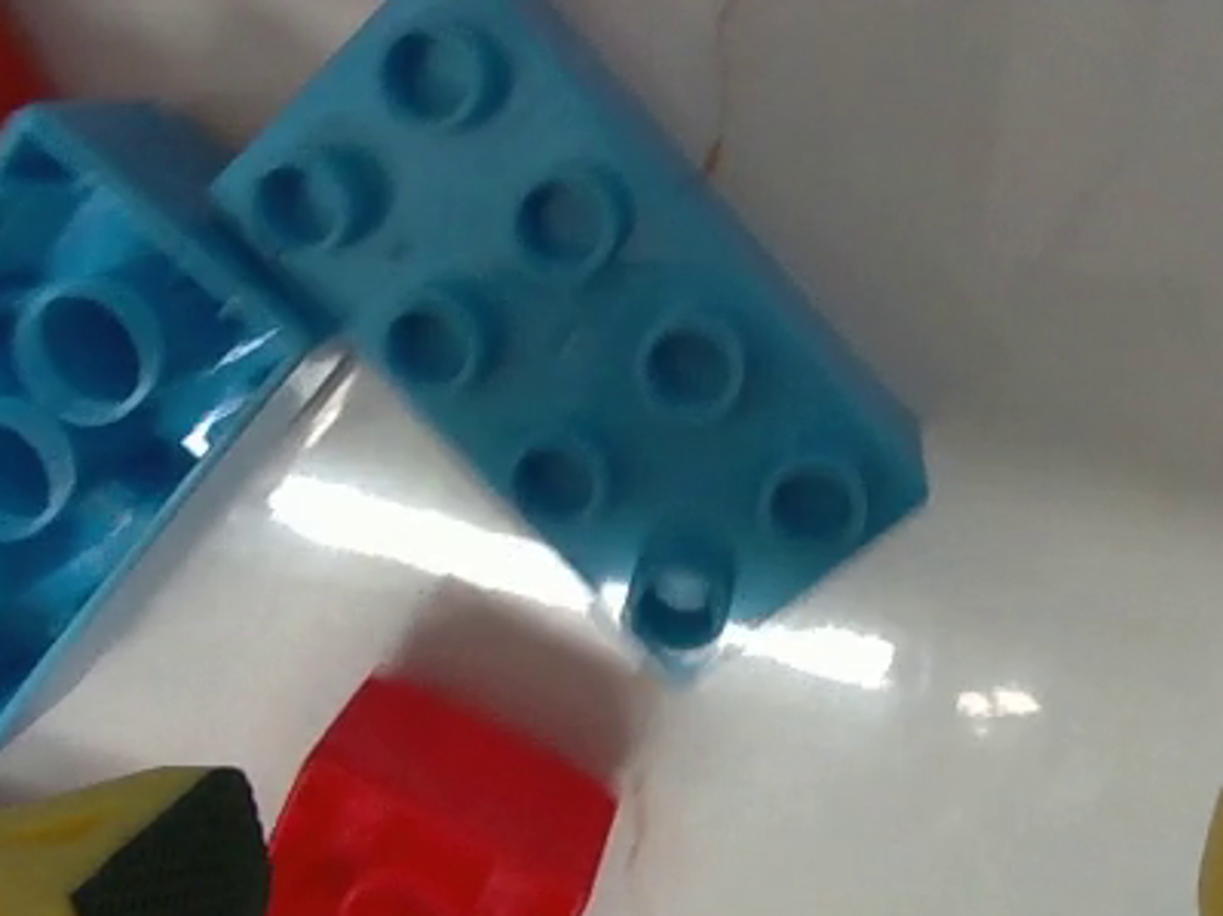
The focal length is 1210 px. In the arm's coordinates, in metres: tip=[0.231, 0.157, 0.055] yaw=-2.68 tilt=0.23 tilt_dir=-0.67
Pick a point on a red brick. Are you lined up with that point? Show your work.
Red brick: at (415, 893)
Spot straight below the gripper: (763, 608)
Offset right in the picture ≈ -0.034 m
Offset up in the picture ≈ -0.024 m
Picture right, in the arm's axes = (cos(yaw), sin(yaw)) = (cos(-2.68), sin(-2.68)) = (-0.895, -0.445)
Picture up, in the arm's axes = (-sin(yaw), cos(yaw)) = (0.445, -0.895)
Move = offset right × picture right + offset up × picture up = -0.034 × (-0.895, -0.445) + (-0.024) × (0.445, -0.895) = (0.020, 0.037) m
Goal = tip + move = (0.231, 0.157) + (0.020, 0.037) = (0.251, 0.194) m
Distance to move = √(0.020² + 0.037²) = 0.042 m
Lined up (within 0.02 m)? 0.042 ≥ 0.02, so no
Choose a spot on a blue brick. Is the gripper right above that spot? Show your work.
Blue brick: at (562, 323)
Spot straight below the gripper: (763, 608)
Offset right in the picture ≈ -0.017 m
Offset up in the picture ≈ 0.035 m
Picture right, in the arm's axes = (cos(yaw), sin(yaw)) = (cos(-2.68), sin(-2.68)) = (-0.895, -0.445)
Picture up, in the arm's axes = (-sin(yaw), cos(yaw)) = (0.445, -0.895)
Move = offset right × picture right + offset up × picture up = -0.017 × (-0.895, -0.445) + 0.035 × (0.445, -0.895) = (0.031, -0.024) m
Goal = tip + move = (0.231, 0.157) + (0.031, -0.024) = (0.262, 0.133) m
Distance to move = √(0.031² + (-0.024)²) = 0.039 m
Lined up (within 0.02 m)? 0.039 ≥ 0.02, so no
